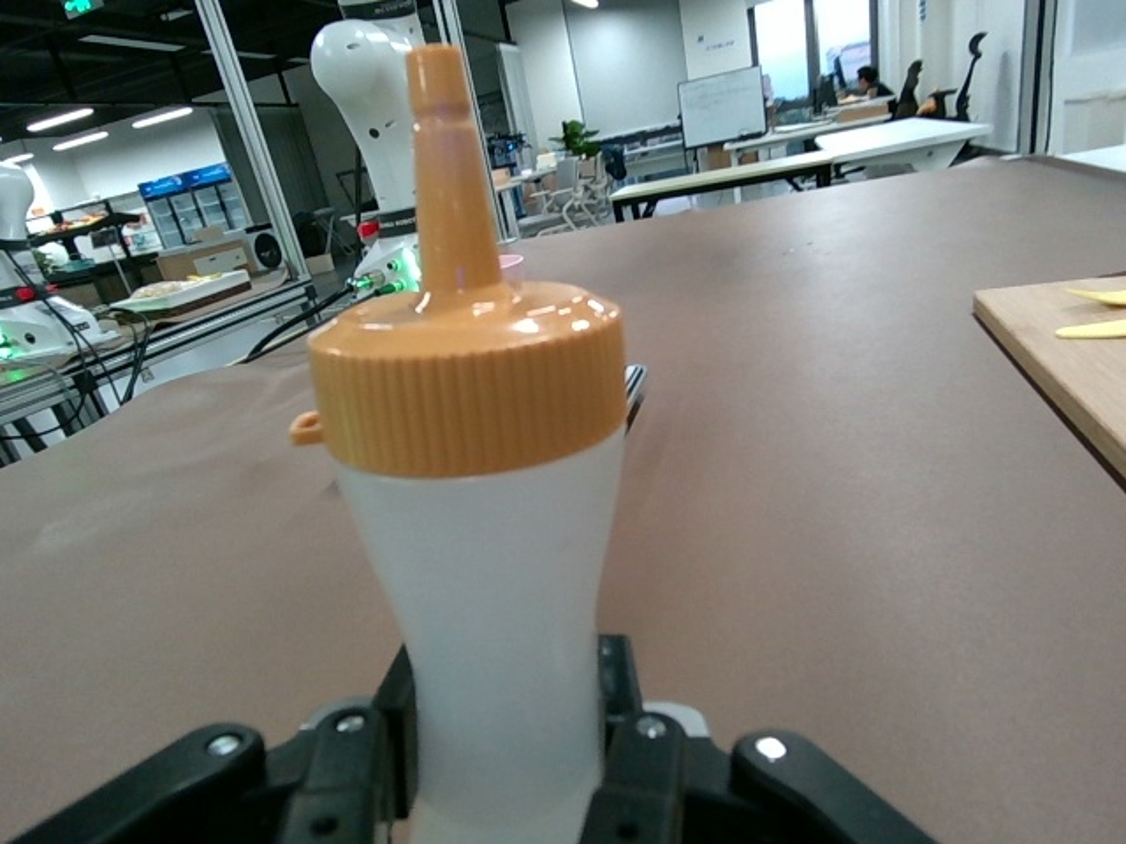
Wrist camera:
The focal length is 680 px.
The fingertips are 7.0 cm off the table.
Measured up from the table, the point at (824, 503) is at 0.0 cm.
